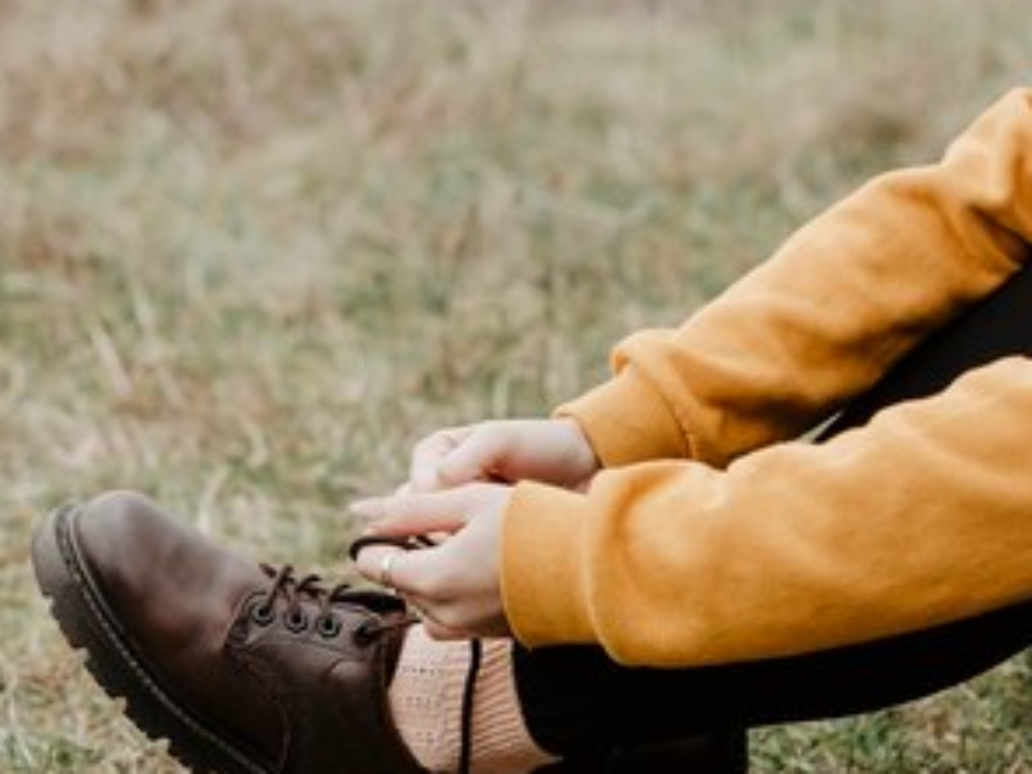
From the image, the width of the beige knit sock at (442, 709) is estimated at 0.08 m.
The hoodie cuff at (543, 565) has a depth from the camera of 1.51 m.
